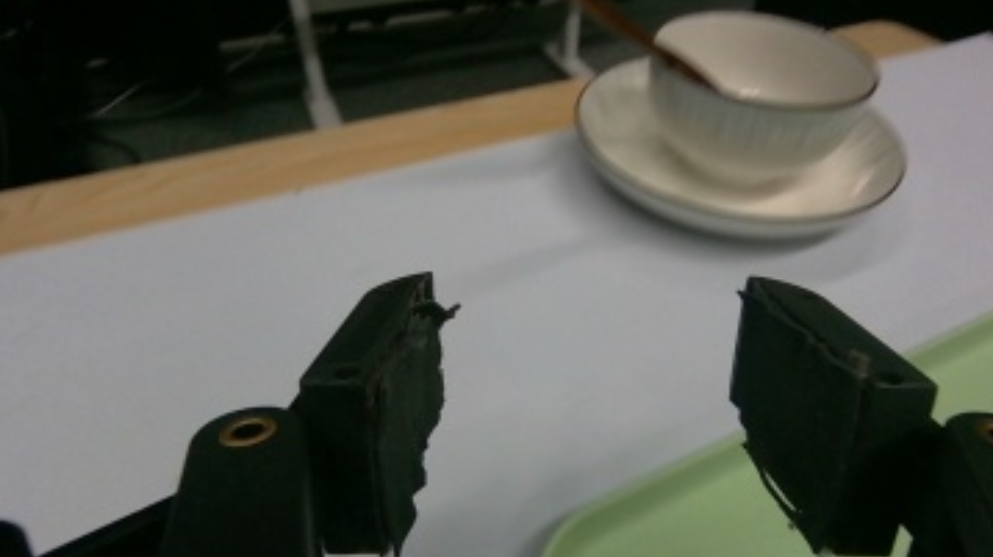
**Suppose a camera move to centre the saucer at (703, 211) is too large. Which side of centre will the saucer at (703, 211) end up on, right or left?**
left

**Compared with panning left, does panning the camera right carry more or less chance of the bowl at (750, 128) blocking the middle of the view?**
more

